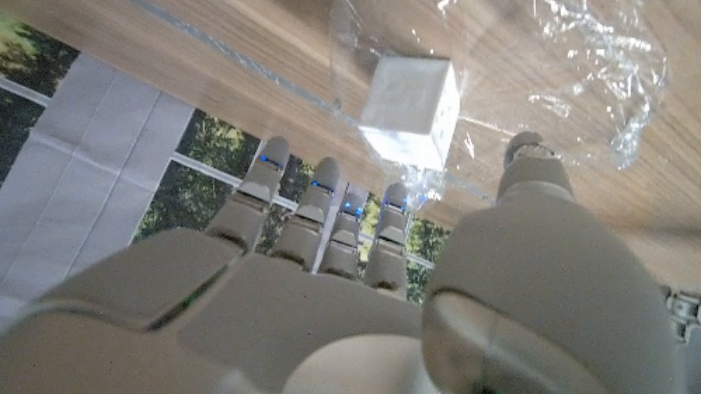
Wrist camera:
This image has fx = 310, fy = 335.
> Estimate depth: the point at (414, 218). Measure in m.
0.68 m
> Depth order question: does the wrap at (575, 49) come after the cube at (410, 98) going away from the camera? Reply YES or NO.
NO
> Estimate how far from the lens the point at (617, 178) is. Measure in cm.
25 cm
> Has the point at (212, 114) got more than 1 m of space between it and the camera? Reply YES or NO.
NO
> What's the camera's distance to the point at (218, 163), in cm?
55 cm
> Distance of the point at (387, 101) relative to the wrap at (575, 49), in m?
0.11 m
